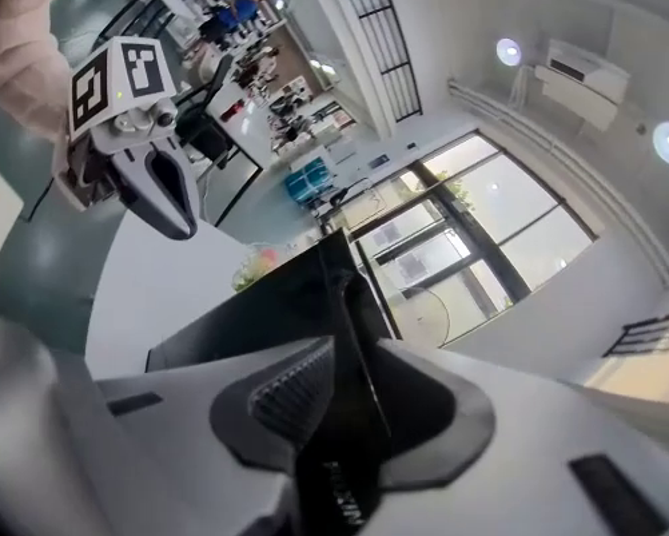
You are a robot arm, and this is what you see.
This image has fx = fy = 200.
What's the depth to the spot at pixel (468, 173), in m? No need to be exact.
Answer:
about 3.35 m
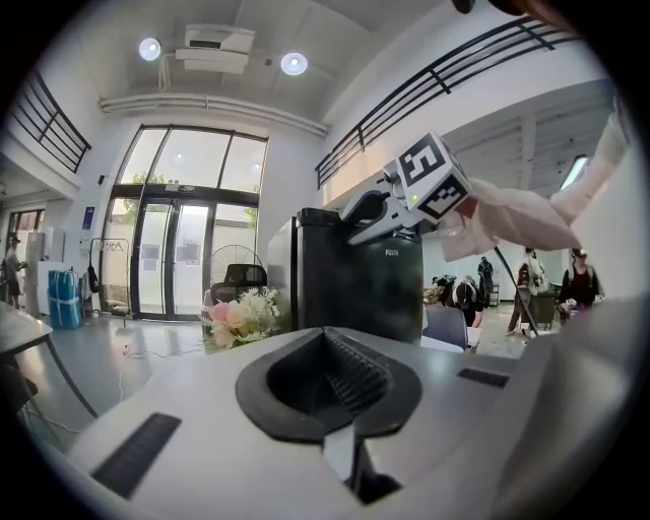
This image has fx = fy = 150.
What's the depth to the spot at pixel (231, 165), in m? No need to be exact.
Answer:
about 3.01 m
